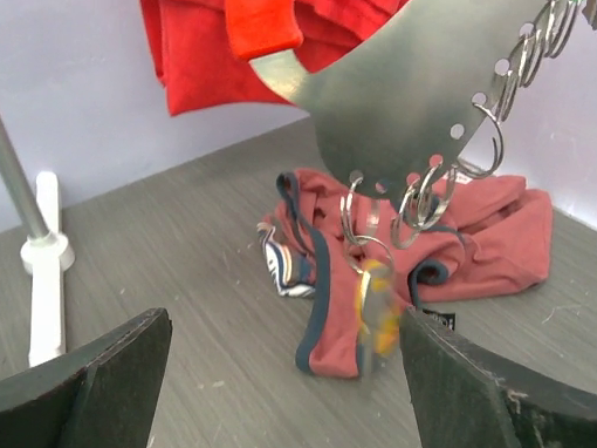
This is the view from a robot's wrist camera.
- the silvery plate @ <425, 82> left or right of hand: right
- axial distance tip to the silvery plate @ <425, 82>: 1.6 in
